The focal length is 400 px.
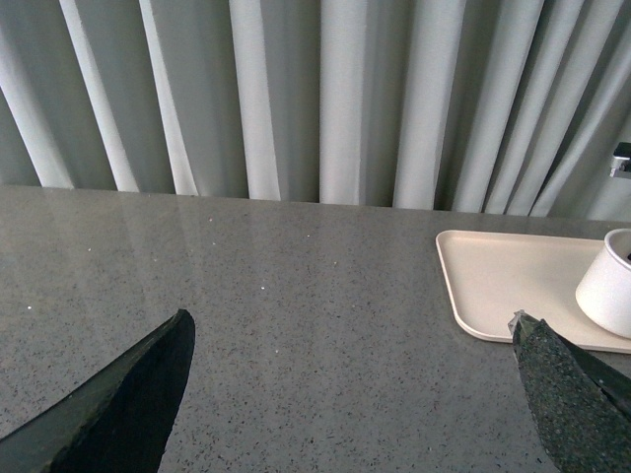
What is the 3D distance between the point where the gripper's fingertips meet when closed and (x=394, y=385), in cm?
30.2

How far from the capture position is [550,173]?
643 millimetres

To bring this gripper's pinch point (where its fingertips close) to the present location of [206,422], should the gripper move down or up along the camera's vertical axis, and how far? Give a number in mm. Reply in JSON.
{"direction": "down", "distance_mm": 134}

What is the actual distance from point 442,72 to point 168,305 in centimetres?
48.9

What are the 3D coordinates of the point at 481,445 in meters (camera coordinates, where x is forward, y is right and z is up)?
(0.323, 0.138, -0.169)

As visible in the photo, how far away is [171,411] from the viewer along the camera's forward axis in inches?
3.45

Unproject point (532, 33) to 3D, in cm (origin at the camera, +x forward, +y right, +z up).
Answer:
(50.8, 28.4, 27.3)

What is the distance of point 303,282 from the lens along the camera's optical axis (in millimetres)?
511

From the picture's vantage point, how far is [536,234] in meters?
0.621

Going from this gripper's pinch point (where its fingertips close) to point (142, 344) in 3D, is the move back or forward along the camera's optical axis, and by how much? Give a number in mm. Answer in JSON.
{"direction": "back", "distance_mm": 19}

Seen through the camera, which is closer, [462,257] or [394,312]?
[394,312]

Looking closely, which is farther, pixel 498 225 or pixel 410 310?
pixel 498 225

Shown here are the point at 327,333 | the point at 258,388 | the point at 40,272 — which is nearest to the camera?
the point at 258,388

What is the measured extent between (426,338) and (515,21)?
1.384ft

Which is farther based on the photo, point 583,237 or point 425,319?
point 583,237

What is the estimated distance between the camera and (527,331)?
9.4 cm

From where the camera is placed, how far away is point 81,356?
1.320 feet

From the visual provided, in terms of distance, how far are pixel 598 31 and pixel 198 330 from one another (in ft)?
2.026

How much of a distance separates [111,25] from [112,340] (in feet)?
1.539

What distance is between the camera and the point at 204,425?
336 millimetres

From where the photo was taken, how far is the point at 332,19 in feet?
1.770

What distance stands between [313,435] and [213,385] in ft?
0.349

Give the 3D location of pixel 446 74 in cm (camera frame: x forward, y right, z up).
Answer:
(56.3, 18.9, 24.2)

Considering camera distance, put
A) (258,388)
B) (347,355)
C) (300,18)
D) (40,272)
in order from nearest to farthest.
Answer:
1. (258,388)
2. (347,355)
3. (40,272)
4. (300,18)

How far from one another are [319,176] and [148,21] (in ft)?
1.148

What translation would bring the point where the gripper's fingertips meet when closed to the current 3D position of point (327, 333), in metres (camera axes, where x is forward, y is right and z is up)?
(0.330, 0.005, -0.078)

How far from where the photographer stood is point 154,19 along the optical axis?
0.534m
